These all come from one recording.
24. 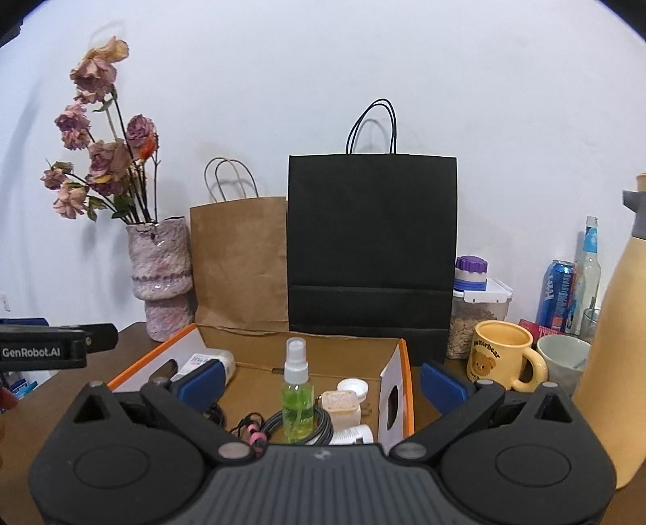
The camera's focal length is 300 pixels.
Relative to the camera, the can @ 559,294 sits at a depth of 18 inches.
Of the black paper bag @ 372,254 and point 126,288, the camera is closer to the black paper bag @ 372,254.
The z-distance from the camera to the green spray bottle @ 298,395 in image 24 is 11 inches.
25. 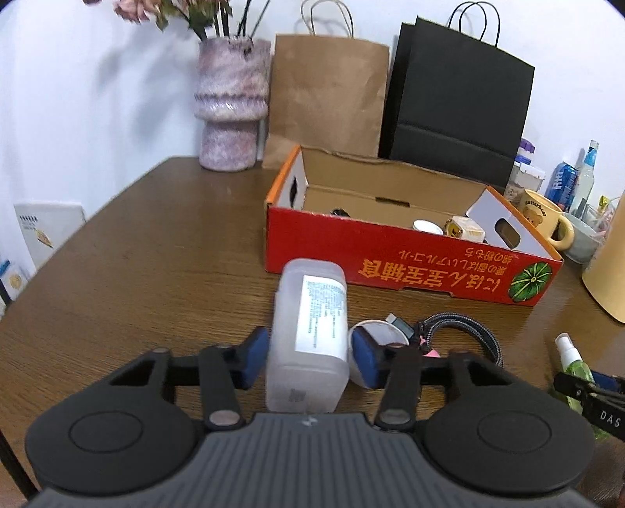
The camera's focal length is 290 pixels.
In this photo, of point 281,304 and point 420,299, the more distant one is point 420,299.
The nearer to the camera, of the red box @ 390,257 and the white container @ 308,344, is the white container.
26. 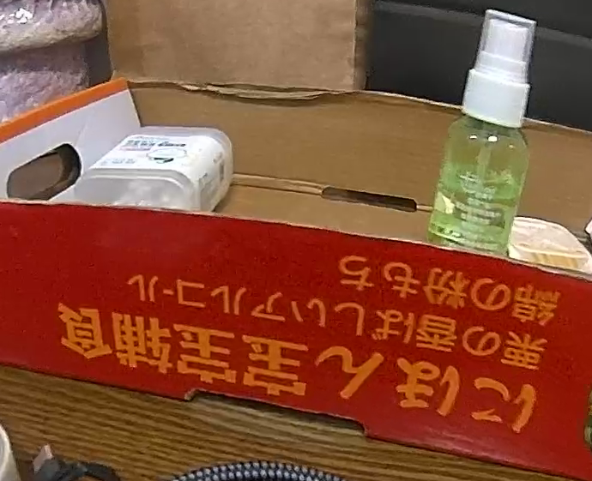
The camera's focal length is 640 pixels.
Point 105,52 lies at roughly 21 inches from the camera.
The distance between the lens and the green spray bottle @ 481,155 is 9 inches.
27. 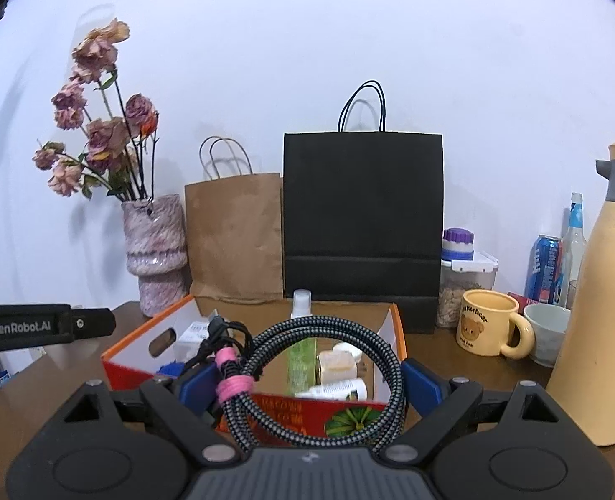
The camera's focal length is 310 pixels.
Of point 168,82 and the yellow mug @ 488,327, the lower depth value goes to the yellow mug @ 488,327.
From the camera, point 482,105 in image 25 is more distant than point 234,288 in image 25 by 5 inches.
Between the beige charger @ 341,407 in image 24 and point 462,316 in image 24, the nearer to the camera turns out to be the beige charger @ 341,407 in image 24.
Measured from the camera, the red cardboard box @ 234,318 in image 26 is 7 inches away.
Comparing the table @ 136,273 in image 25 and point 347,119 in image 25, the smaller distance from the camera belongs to the table @ 136,273 in image 25.
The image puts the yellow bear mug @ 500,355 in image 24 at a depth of 14 inches.
